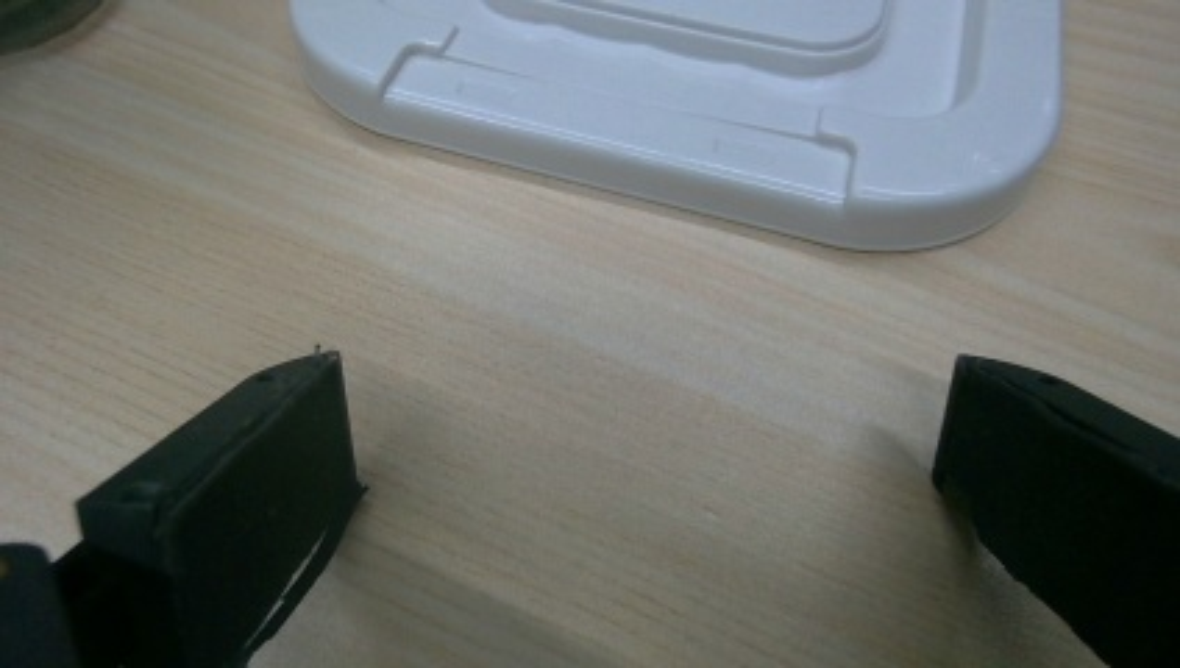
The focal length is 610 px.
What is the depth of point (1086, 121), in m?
0.133
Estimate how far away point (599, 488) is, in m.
0.096
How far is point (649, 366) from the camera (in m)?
0.106
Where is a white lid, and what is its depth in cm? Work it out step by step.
Location: (722, 137)
Edges: (360, 125), (1058, 125)
Apparent size = 1058 − 360 = 698 px
Actual size ≈ 14.0 cm
Depth = focal length × actual size / apparent size = 610 × 14.0 / 698 = 12.2 cm
